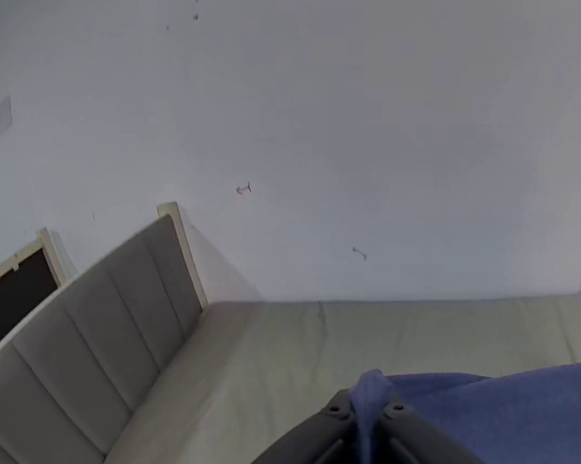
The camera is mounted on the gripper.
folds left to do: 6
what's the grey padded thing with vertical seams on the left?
a headboard
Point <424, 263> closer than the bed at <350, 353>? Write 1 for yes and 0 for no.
0
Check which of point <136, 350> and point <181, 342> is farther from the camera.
point <181, 342>
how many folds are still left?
6 folds
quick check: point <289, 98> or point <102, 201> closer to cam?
point <289, 98>
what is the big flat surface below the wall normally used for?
it's normally used for lying down and sleeping on.
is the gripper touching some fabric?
yes, its fingers are closed on a piece of cloth.
